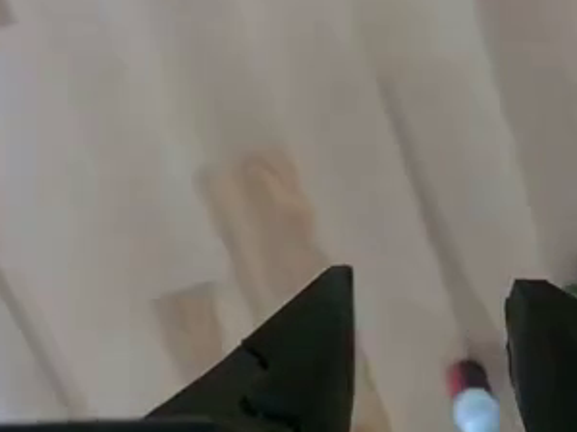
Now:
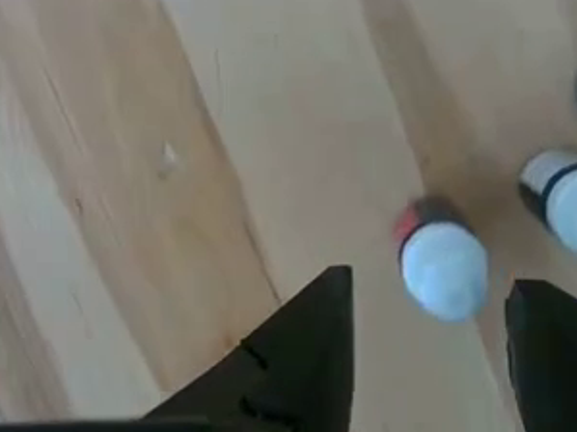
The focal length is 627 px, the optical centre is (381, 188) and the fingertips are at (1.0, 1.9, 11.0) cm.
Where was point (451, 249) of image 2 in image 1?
[482, 412]
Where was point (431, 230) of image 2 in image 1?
[471, 393]
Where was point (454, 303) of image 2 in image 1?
out of view
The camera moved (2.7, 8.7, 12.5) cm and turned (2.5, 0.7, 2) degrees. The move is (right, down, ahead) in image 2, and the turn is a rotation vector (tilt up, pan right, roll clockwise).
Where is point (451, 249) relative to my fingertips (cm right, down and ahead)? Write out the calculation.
Same point in image 1: (482, 412)
Lens distortion: small
Corrected for the turn = (482, 412) rotated by (-2.5, -0.7, -2) degrees = (484, 439)
Disparity in y = 439 - 249 = 190 px
Pixels from centre = 439 - 188 = 251 px
Depth = (focal length * move down - pixels from centre * move ahead) / disparity = (627 * 8.7 - 251 * 12.5) / 190 = (5454.9 - 3137.5) / 190 = 2317.4 / 190 = 12.2 cm
Right of the camera = (x - centre x) * depth / focal length = (451 - 381) * 12.2 / 627 = 1.4 cm
Down from the camera = (y - centre y) * depth / focal length = (249 - 188) * 12.2 / 627 = 1.2 cm
Offset = (right, down, depth) - fingertips = (1.4, 1.2, 12.2) - (1.0, 1.9, 11.0) = (0.4, -0.7, 1.2) cm
Between the fingers? maybe
